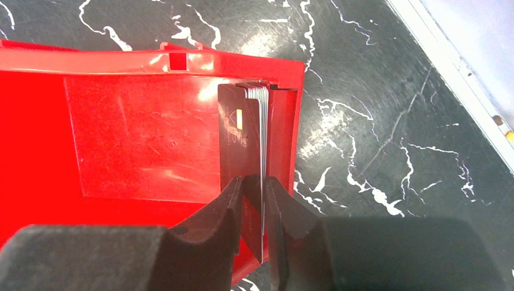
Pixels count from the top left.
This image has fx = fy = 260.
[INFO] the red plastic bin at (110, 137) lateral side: left
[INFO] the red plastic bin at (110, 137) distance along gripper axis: 1.9 inches
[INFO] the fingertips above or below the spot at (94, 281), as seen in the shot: above
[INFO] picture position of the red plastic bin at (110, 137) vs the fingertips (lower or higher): higher
